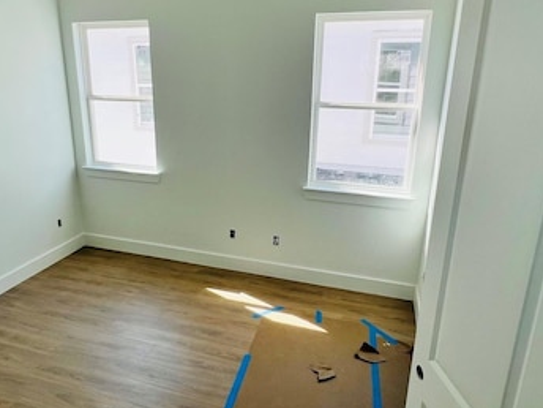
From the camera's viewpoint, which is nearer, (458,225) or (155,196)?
(458,225)

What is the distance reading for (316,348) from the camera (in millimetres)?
2831

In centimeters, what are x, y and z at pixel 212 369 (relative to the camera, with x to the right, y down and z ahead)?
(-39, 106, 257)

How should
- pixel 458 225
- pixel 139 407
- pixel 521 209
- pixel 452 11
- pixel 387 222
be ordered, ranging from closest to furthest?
1. pixel 521 209
2. pixel 458 225
3. pixel 139 407
4. pixel 452 11
5. pixel 387 222

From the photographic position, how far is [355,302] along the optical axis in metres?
3.39

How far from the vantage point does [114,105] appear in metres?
3.83

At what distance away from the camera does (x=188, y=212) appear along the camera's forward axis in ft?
12.3

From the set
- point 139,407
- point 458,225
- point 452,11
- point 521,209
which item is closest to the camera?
point 521,209

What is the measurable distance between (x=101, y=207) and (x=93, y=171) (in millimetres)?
392

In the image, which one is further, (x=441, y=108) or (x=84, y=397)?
(x=441, y=108)

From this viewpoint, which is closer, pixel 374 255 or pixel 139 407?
pixel 139 407

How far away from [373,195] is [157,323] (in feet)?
6.46

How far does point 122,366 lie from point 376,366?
5.48 feet

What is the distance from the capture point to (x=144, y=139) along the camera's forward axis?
3882mm

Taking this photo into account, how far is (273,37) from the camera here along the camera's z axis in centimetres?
306

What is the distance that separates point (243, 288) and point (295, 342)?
81cm

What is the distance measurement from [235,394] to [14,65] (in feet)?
10.1

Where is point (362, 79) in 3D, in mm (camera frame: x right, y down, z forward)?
(708, -992, 3160)

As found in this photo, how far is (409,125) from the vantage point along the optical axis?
123 inches

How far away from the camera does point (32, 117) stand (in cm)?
334

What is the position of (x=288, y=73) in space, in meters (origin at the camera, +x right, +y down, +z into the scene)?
(0.12, -1.04, 3.12)

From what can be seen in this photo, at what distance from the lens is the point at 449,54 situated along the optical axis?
110 inches

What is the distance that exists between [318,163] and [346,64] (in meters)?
0.83
